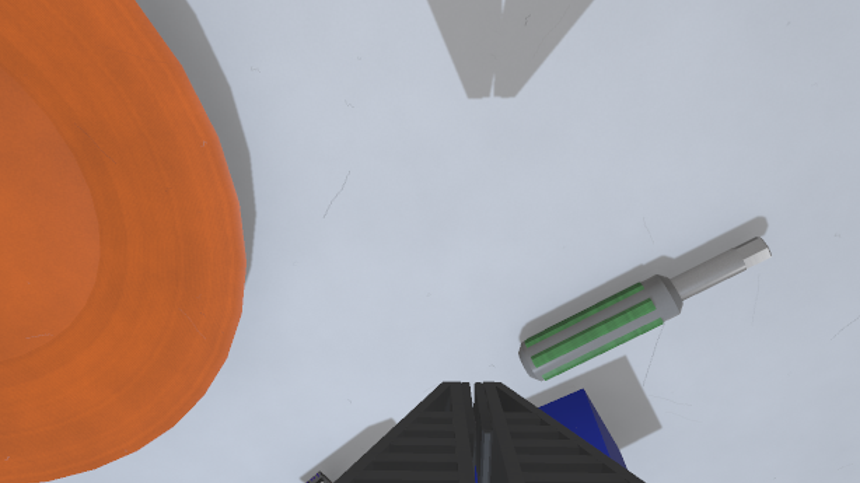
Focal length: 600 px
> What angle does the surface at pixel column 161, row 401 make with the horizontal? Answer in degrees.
17
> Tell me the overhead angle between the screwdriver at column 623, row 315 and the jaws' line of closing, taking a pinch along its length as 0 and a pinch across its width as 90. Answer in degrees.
33
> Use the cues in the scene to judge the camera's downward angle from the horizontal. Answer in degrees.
60
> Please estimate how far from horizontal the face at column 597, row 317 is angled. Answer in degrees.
68
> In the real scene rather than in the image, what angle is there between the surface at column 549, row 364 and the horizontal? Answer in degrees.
8
